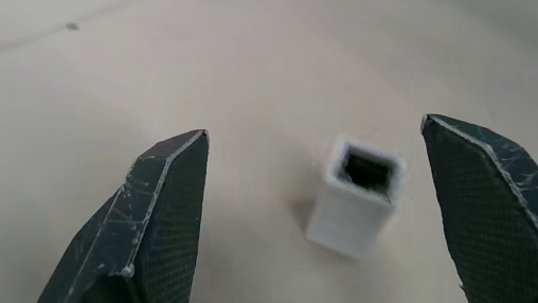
What's the actual width across the white coupler at (357, 198)? Roughly is fine. Say it as you would aloud. Two centimetres.
Give the depth of the white coupler at (357, 198) relative to the camera. Roughly is fine. Say it as you would aloud. Eleven centimetres.
